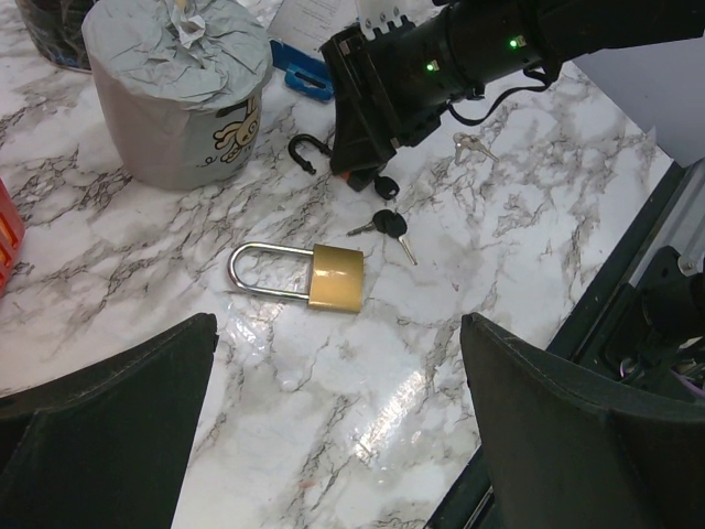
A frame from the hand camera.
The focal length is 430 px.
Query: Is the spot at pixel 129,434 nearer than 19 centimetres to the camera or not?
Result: Yes
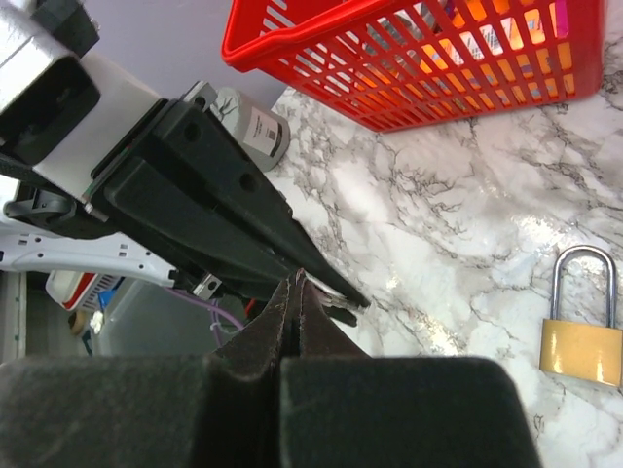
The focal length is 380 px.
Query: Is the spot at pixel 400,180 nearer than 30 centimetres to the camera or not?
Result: No
